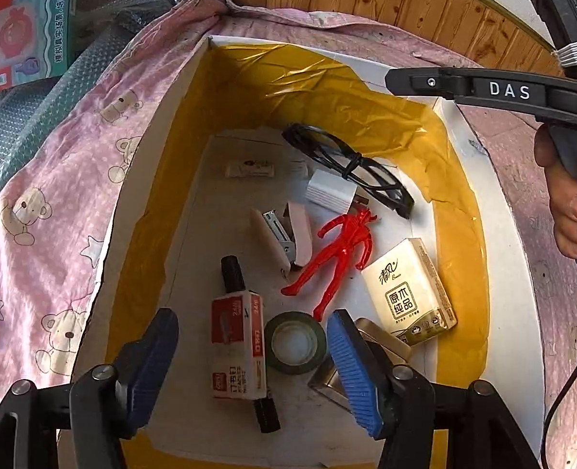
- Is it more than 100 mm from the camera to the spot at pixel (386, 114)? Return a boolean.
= True
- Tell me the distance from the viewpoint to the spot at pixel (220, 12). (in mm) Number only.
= 445
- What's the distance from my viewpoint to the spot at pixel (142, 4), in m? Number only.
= 0.35
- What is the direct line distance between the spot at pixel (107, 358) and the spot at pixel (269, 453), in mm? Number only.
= 134
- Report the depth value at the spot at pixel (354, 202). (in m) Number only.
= 0.27
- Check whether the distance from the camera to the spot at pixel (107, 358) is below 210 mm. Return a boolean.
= True
